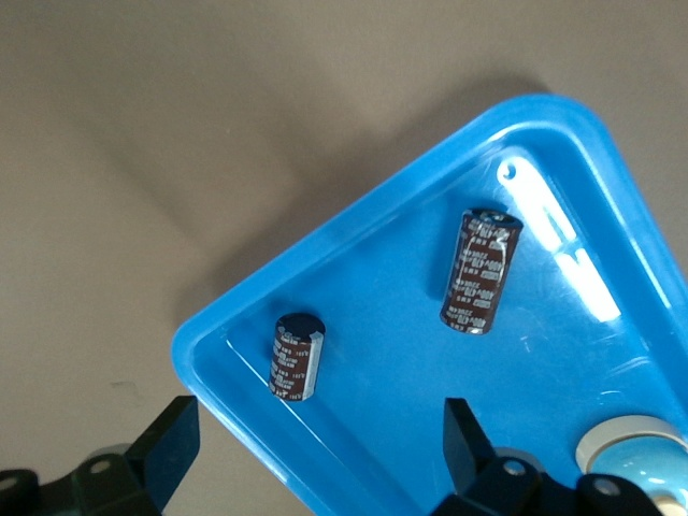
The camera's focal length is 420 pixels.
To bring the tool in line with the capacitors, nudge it left.
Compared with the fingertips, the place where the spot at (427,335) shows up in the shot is higher.
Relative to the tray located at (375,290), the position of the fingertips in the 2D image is lower.
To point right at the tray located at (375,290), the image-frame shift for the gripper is up.
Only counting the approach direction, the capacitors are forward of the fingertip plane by 0.07 metres.
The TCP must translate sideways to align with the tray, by 0.03 metres right.
